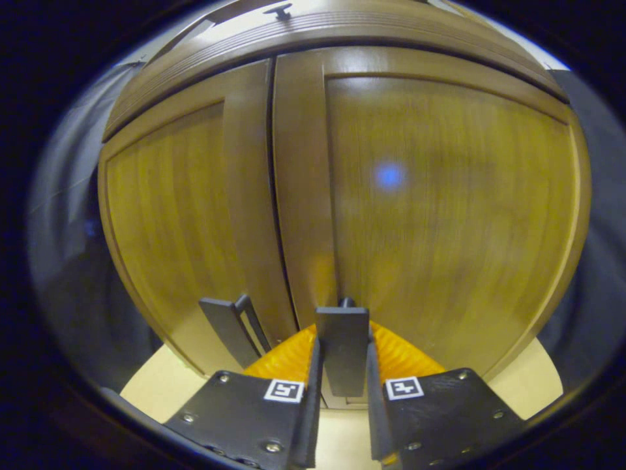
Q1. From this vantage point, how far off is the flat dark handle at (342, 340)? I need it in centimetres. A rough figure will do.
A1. 10 centimeters.

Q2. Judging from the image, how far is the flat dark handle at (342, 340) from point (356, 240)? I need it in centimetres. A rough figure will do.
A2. 6 centimeters.

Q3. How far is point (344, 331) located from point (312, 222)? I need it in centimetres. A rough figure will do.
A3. 7 centimeters.

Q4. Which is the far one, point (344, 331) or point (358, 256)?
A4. Point (358, 256).

